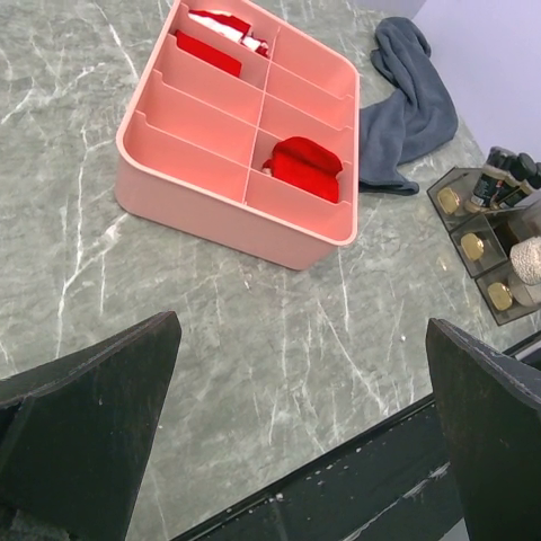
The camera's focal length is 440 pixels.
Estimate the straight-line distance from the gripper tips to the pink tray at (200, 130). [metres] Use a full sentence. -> The distance separating the pink tray from the fingertips is 0.387 m.
